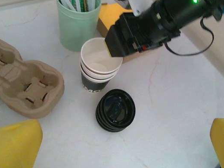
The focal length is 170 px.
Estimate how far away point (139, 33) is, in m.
0.275
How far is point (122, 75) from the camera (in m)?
0.507
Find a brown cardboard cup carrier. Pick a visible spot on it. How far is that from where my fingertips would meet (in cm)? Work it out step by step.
Where the fingertips would meet: pixel (126, 128), depth ≈ 9.4 cm
Brown cardboard cup carrier: pixel (24, 82), depth ≈ 36.5 cm
Ahead = object depth − fingertip depth = 36.5 − 9.4 = 27.1 cm
Right of the fingertips ≈ -21.6 cm
Down from the fingertips ≈ 0.4 cm
Distance = √(ahead² + right² + down²) = √(27.1² + (-21.6)² + 0.4²) = 34.7 cm
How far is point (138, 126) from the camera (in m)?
0.442
